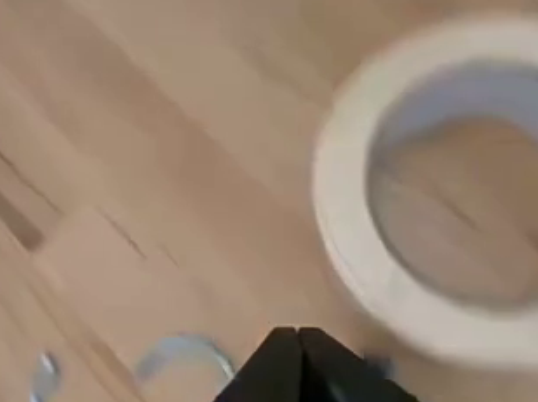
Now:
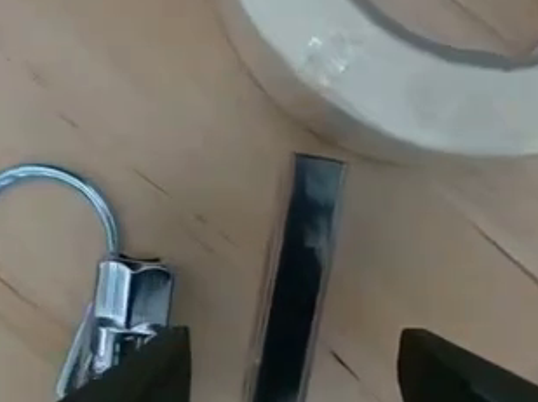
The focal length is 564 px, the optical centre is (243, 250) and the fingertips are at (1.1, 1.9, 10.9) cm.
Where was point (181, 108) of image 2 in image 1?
[287, 309]
